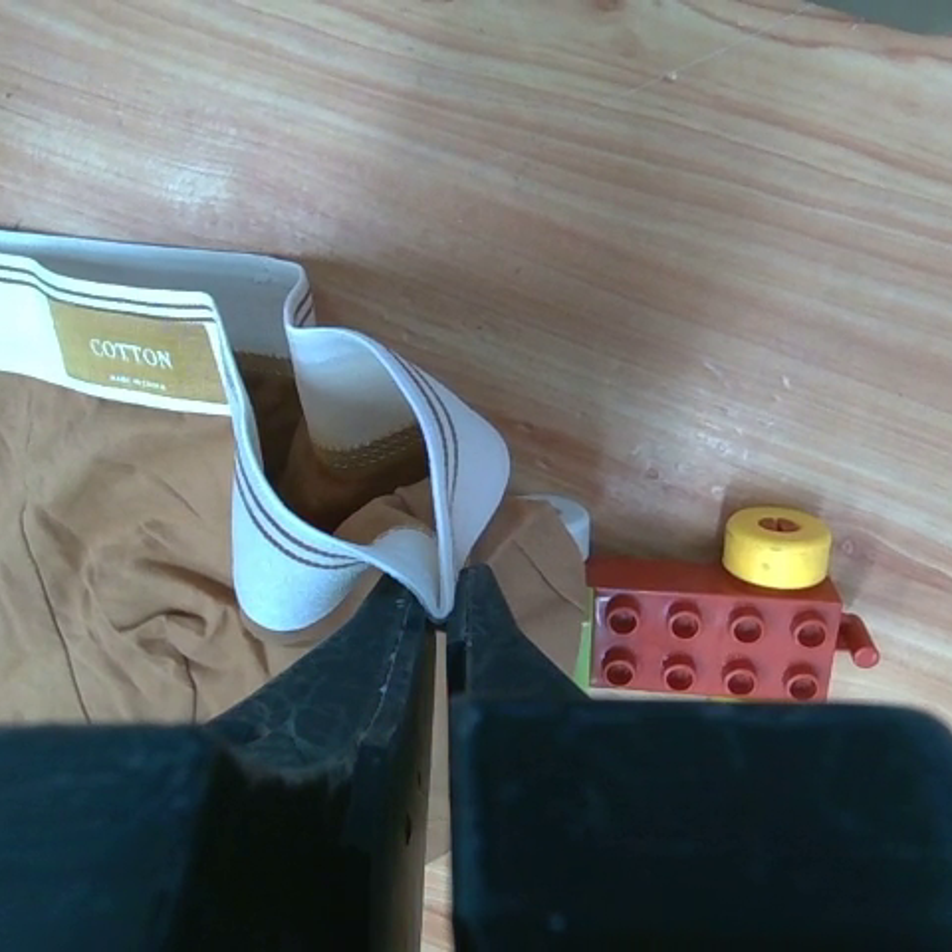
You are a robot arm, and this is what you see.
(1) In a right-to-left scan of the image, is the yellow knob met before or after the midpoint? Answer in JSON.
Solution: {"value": "before"}
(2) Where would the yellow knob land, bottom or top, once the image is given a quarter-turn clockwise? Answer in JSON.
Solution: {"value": "bottom"}
